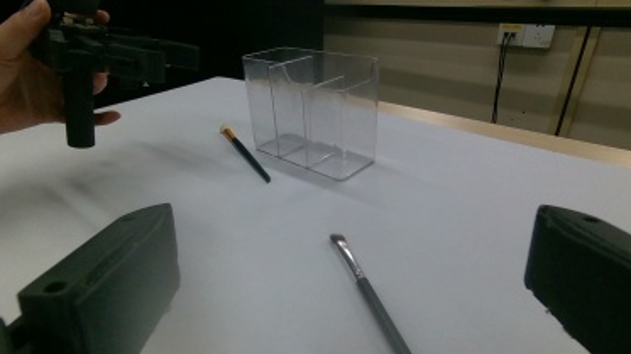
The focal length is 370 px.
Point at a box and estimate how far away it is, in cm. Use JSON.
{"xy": [312, 87], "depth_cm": 30.9}
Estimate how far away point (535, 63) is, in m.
1.289
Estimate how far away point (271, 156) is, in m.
0.393
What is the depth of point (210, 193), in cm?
33.2
